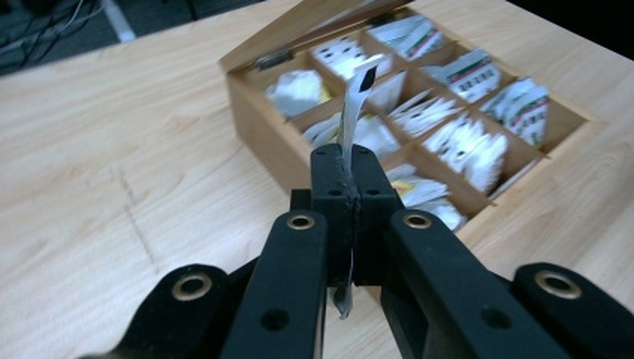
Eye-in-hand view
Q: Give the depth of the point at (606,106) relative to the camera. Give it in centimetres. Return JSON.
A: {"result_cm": 39.3}
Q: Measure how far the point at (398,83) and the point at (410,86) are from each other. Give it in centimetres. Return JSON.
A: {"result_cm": 1.6}
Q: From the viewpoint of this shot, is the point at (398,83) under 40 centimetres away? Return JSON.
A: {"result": true}
